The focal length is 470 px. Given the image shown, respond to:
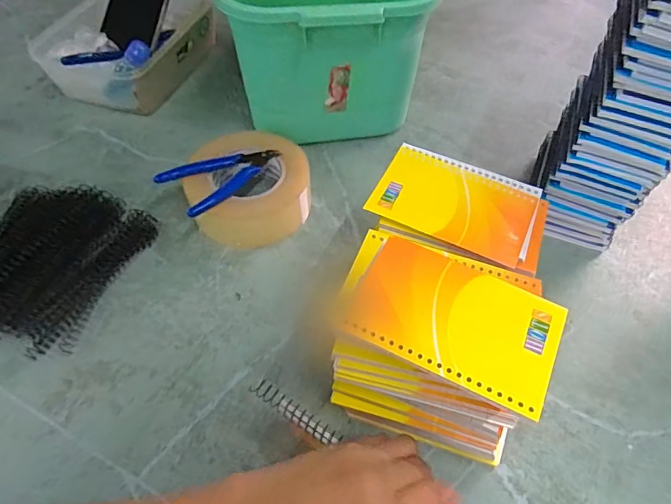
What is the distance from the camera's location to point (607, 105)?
395 mm

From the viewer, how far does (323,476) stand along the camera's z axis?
0.907 ft

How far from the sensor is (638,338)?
0.449 meters

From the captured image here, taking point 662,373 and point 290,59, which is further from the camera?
point 290,59

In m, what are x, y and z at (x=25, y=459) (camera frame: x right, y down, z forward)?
(-0.250, 0.169, 0.413)

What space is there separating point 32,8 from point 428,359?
99.2cm

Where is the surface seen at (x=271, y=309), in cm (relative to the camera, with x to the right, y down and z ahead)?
(-6.2, 5.8, 48.2)

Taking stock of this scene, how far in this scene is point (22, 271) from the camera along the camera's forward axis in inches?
19.13

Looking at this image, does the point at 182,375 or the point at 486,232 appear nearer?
the point at 486,232

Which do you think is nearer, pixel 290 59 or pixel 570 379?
pixel 570 379

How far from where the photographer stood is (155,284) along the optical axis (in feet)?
1.653

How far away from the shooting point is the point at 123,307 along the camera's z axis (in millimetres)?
489

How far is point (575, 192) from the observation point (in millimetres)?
479

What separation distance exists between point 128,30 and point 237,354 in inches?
20.69

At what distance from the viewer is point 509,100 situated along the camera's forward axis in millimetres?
683

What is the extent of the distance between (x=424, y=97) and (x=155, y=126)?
0.379m

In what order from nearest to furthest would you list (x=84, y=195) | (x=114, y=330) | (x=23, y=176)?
(x=114, y=330)
(x=84, y=195)
(x=23, y=176)

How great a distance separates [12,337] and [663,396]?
61.2 centimetres

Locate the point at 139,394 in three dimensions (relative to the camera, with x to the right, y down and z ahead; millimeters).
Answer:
(-172, 126, 439)

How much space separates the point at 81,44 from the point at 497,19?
2.233ft

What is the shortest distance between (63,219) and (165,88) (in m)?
0.248

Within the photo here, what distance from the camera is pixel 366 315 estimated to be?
0.301 meters

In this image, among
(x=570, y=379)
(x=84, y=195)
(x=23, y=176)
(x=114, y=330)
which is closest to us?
(x=570, y=379)
